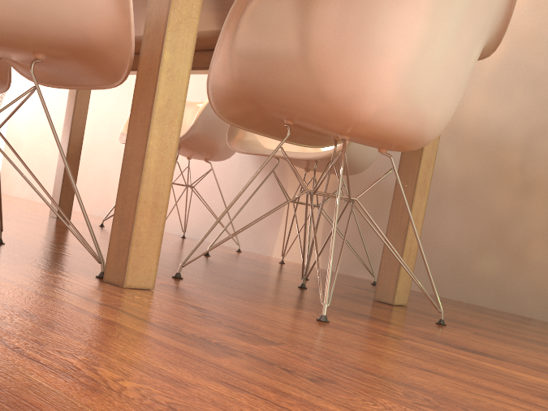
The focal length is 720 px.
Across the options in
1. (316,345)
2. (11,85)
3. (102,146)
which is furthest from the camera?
(11,85)

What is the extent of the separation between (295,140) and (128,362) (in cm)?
131

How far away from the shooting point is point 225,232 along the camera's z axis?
3.80 metres

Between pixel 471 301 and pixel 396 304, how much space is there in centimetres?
77

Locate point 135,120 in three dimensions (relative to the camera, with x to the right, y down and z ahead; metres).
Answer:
(-0.28, -0.17, 1.47)

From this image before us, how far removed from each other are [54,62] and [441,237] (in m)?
1.79

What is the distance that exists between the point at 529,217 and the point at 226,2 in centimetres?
136

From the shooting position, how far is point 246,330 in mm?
1170

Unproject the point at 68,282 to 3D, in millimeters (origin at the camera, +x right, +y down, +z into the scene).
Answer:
(-393, 147, 1374)

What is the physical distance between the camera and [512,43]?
9.24ft

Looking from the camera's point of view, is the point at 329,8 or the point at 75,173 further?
the point at 75,173

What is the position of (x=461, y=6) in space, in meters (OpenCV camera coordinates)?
(0.41, -0.43, 1.58)

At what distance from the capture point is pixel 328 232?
131 inches

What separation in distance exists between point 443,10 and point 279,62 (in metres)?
0.37

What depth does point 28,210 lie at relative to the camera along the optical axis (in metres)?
3.74

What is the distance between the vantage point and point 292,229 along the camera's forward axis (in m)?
3.48

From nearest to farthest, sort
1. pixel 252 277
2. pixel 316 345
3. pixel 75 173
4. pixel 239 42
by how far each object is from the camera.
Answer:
1. pixel 316 345
2. pixel 239 42
3. pixel 252 277
4. pixel 75 173

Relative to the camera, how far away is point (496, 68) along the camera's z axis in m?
2.85

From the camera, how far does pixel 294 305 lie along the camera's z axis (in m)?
1.66

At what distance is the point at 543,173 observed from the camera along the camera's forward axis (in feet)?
8.68

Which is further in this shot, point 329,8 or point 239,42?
point 239,42

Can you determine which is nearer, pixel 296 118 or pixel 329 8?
pixel 329 8

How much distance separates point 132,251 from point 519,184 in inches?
69.4
